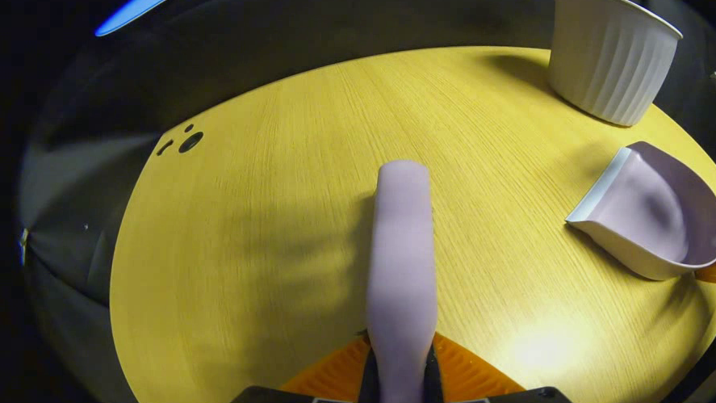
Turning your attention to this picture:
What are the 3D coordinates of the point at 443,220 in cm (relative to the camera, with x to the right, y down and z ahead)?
(7.0, 1.7, 20.4)

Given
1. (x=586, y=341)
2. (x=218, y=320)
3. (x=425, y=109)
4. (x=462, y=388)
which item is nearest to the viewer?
(x=462, y=388)

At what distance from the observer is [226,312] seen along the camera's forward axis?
7.51 inches

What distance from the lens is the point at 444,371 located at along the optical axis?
0.09 m

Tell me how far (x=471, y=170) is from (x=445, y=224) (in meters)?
0.07

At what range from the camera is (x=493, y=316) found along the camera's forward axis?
14.6 cm

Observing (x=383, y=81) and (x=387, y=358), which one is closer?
(x=387, y=358)

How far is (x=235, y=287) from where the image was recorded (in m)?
0.20

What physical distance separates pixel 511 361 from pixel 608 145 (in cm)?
32.7

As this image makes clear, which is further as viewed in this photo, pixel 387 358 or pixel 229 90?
pixel 229 90

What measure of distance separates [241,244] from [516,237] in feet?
0.81

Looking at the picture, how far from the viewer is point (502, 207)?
7.85 inches

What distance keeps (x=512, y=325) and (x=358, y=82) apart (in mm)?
421

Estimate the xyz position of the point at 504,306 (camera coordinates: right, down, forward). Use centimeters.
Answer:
(10.2, 8.5, 14.8)

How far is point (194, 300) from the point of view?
0.20m

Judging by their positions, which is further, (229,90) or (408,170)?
(229,90)

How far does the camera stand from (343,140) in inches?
11.56

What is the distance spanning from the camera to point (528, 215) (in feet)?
0.62

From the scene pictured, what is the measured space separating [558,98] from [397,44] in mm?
300

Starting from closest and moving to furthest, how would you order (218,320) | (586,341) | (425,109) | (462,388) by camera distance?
(462,388) → (586,341) → (218,320) → (425,109)

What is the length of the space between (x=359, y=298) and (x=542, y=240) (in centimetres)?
15.9

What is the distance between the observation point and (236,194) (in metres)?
0.28

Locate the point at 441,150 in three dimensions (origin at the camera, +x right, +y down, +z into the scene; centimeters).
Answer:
(8.5, -6.2, 25.5)
